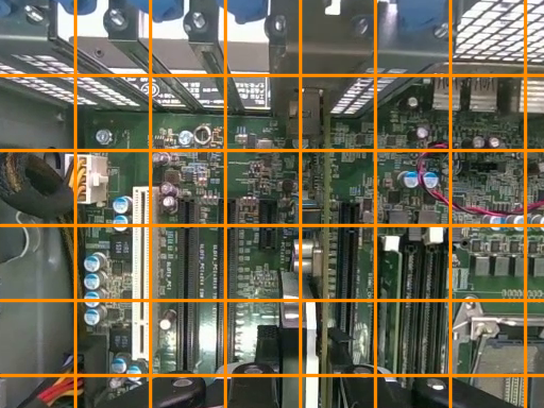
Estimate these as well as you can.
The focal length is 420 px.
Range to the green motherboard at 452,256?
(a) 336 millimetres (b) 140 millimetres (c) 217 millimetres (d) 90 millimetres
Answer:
c
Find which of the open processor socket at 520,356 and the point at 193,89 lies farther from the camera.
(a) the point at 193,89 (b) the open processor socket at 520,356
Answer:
b
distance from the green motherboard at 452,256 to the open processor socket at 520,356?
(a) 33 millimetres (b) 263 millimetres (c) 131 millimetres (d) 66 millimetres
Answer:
d
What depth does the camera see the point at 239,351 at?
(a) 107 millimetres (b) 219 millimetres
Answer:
b
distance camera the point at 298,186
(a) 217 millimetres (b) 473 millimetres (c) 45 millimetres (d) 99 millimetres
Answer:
a
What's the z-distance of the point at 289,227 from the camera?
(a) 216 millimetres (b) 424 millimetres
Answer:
a
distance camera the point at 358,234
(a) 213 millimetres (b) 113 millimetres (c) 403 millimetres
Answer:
a
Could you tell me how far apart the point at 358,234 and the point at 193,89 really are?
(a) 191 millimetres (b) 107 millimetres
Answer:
b
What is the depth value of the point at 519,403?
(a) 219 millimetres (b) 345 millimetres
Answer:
a
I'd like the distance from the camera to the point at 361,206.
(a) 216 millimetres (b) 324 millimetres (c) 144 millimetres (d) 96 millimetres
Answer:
a
